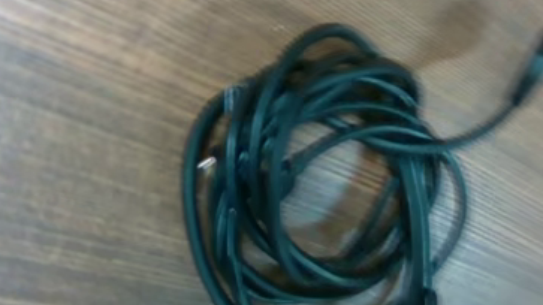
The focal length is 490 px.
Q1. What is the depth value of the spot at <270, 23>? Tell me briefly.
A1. 20.3 centimetres from the camera.

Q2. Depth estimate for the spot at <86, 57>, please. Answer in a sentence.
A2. It's roughly 17.4 centimetres from the lens.

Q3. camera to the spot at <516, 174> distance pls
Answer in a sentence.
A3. It's about 28.0 centimetres away.

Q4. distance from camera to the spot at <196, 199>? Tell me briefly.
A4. Close to 19.3 centimetres.

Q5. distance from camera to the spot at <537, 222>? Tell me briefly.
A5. 29.4 centimetres or so.

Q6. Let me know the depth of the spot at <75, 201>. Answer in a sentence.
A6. It's 17.8 centimetres away.

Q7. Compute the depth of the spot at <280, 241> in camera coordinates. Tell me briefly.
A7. Somewhere near 17.4 centimetres.

